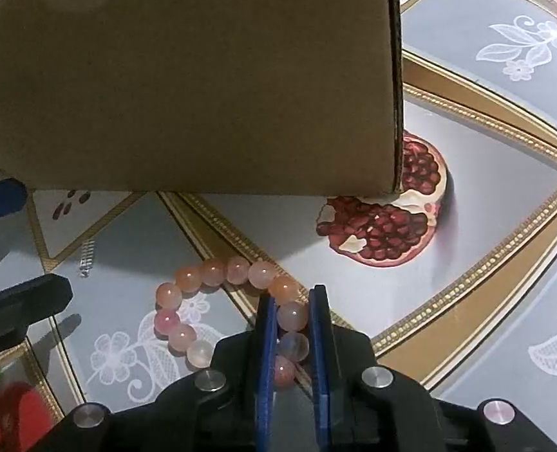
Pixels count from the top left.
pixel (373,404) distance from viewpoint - 74 millimeters.
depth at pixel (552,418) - 87 millimeters.
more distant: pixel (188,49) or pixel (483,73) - Pixel (483,73).
